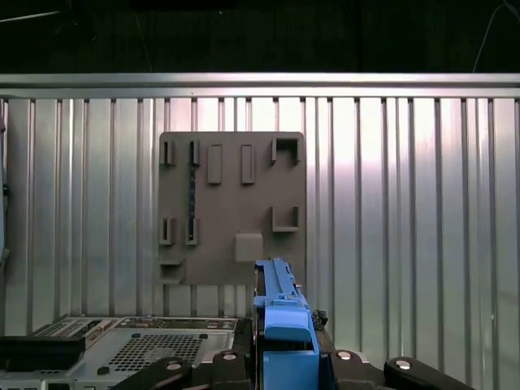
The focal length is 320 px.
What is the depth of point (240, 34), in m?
1.28
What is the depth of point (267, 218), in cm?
45.4
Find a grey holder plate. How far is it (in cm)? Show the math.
Location: (240, 215)
Opposite edges: (231, 284), (233, 133)
Size in pixels = √((233 - 231)² + (284 - 133)²) = 151 px
Real size ≈ 21.4 cm
Distance from the camera = focal length × real size / size in pixels = 320 × 21.4 / 151 = 45.4 cm
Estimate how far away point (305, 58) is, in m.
1.28
